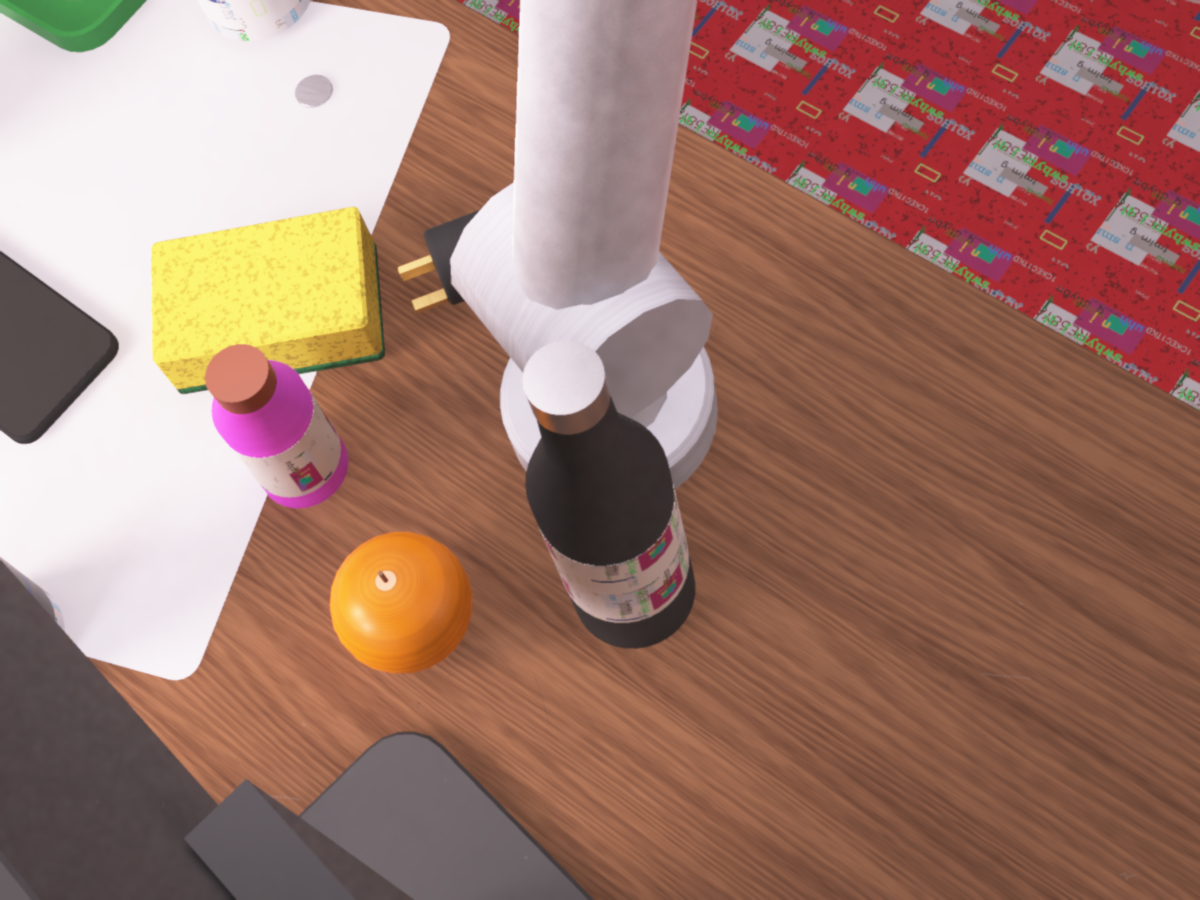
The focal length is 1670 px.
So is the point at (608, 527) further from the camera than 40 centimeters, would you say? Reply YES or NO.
YES

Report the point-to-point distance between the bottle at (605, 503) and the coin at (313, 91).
41.2 centimeters

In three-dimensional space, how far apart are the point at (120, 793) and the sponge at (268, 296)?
42.1 centimeters

